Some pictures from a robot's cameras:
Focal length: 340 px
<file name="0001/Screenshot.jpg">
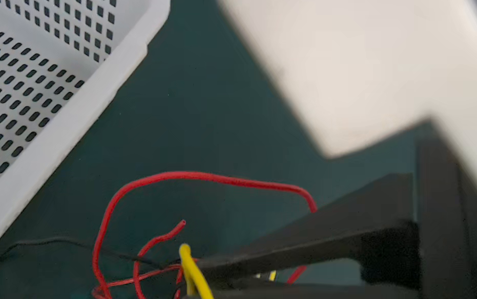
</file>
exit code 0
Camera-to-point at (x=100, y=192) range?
27.3 centimeters
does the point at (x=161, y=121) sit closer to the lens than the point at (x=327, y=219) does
No
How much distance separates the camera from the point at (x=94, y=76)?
20.1 centimeters
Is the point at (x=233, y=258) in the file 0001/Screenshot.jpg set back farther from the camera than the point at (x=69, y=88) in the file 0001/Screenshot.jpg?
No
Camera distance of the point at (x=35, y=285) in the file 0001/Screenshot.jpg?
22.9 centimeters
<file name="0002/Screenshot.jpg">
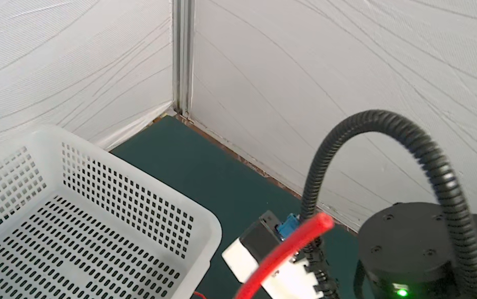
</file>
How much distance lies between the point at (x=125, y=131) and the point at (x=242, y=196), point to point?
27.9 centimeters
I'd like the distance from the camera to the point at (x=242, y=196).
62.0 centimeters
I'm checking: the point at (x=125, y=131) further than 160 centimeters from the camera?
No
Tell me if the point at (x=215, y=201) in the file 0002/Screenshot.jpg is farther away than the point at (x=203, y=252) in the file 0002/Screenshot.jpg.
Yes
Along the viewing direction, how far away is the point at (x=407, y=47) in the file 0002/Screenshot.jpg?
48.0 centimeters
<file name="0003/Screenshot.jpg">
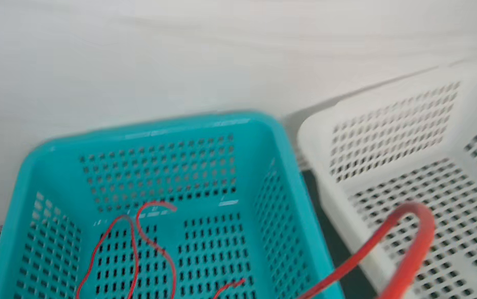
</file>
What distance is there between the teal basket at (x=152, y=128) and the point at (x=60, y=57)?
10.5 centimeters
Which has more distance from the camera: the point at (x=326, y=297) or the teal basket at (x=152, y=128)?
The teal basket at (x=152, y=128)
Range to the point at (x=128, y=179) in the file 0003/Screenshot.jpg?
37.7 centimeters
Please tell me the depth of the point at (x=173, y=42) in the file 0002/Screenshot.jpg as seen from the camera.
71.1 centimeters
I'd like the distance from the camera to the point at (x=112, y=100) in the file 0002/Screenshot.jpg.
64.1 centimeters
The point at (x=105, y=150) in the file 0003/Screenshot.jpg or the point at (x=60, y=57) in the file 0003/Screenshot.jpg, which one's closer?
The point at (x=60, y=57) in the file 0003/Screenshot.jpg
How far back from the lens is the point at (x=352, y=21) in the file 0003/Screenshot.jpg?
34.0 centimeters
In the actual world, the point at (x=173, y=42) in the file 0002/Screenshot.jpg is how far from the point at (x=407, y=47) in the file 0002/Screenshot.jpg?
43.0 centimeters
